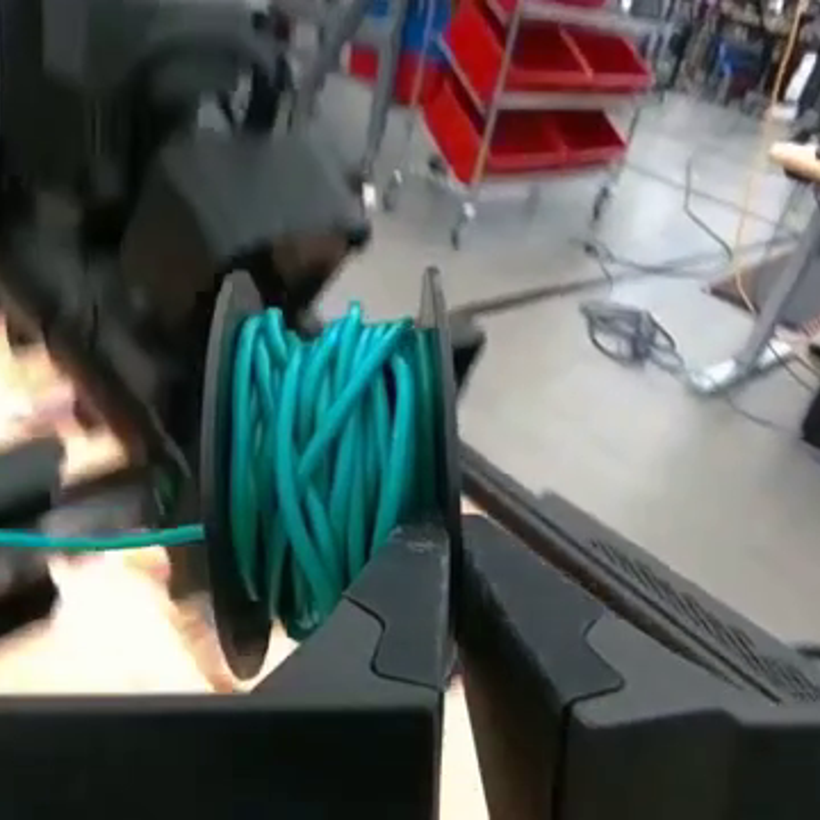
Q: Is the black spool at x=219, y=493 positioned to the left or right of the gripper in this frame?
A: Left.
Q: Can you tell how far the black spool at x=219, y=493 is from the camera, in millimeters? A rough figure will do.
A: 112 millimetres.
